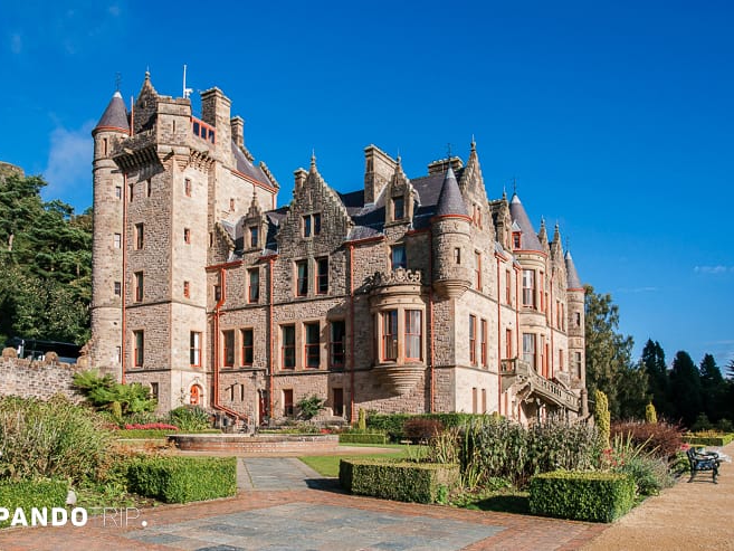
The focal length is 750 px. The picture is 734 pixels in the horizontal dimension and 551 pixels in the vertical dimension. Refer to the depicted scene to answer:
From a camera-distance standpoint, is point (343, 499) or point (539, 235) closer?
point (343, 499)

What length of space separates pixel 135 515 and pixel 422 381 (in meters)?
22.8

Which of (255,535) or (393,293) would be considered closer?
(255,535)

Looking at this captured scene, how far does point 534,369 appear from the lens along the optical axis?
1640 inches

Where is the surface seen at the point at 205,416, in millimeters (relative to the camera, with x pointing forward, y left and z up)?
(38460, 8251, -7174)

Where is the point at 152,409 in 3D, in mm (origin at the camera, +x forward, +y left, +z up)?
(38694, 10979, -6865)

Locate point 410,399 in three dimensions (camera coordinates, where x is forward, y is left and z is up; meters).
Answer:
(34.85, -2.02, -5.75)

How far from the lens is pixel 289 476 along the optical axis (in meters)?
18.3

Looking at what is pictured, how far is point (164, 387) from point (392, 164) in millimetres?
16906

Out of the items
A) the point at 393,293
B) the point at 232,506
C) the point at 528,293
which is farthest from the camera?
the point at 528,293

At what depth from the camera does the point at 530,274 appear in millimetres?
43126

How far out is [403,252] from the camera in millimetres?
35819

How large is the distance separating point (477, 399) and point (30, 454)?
25.9 m

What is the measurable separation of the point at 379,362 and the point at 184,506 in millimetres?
21350

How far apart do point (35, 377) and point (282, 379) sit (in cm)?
1213

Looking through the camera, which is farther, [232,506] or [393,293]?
[393,293]

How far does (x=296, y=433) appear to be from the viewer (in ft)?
109

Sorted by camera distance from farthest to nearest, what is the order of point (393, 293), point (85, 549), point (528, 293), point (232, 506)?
point (528, 293) → point (393, 293) → point (232, 506) → point (85, 549)

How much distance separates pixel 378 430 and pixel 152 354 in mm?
13994

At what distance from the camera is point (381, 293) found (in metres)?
34.8

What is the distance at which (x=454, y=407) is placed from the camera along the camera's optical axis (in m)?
33.5

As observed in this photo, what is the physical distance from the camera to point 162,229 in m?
40.7

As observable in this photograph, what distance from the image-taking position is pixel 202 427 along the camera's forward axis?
37.5 metres
